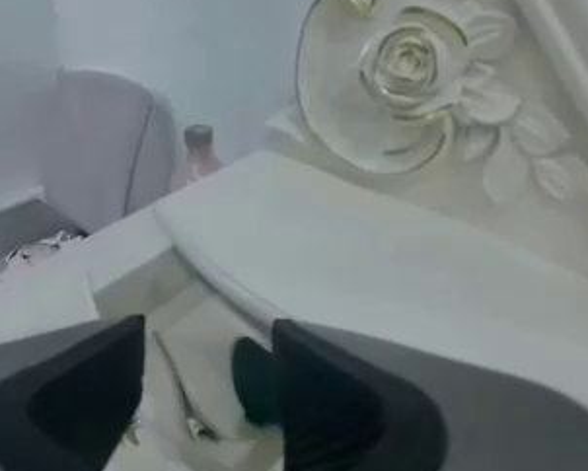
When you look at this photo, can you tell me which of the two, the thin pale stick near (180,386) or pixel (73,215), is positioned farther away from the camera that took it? Pixel (73,215).
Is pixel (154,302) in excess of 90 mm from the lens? Yes.
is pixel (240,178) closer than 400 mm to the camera Yes.
